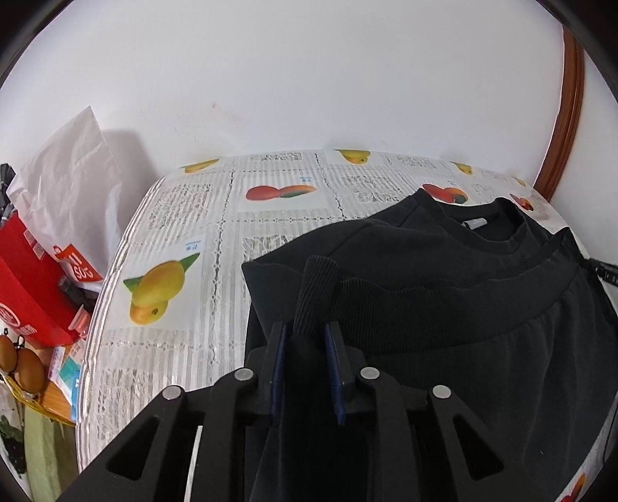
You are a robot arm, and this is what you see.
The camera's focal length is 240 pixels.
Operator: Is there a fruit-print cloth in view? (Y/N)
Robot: Y
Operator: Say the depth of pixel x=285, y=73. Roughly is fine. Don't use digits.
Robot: twenty-six centimetres
